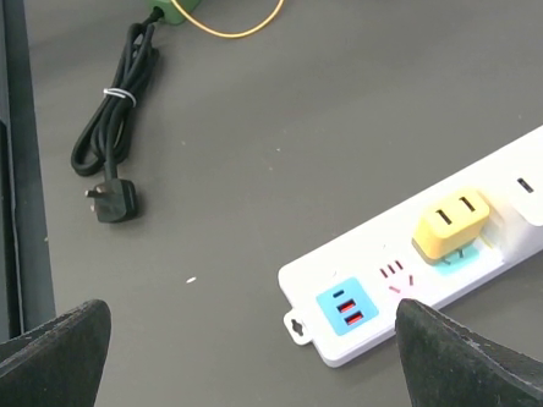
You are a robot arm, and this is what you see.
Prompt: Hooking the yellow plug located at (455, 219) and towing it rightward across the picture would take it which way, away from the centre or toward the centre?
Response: away from the centre

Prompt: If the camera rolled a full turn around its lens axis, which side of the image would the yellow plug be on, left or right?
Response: right

